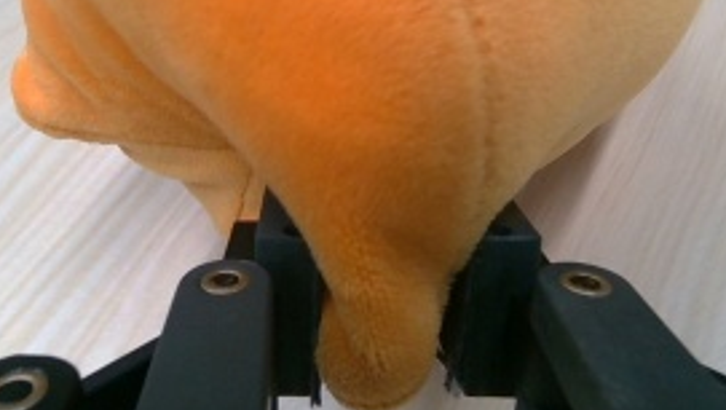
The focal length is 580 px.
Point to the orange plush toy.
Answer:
[387,44]

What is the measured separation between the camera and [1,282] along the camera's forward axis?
169 mm

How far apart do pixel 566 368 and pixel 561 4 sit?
0.151 feet

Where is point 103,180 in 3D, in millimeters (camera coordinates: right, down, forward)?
(-85, -8, 185)

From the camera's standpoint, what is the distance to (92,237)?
171 millimetres

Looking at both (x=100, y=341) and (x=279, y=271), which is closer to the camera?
(x=279, y=271)

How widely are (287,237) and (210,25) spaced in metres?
0.03

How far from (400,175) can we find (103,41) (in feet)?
0.16

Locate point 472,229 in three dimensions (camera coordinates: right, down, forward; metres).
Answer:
(0.014, 0.003, 0.075)

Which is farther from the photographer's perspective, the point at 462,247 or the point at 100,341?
the point at 100,341

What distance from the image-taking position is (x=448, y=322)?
0.09 meters

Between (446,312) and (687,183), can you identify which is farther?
(687,183)

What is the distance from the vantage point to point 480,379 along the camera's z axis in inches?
3.34

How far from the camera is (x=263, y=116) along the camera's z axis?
69 millimetres

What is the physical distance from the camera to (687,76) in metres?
0.15

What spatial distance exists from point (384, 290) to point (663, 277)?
77mm

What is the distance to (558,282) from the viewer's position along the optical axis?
0.244ft

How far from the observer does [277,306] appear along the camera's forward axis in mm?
78
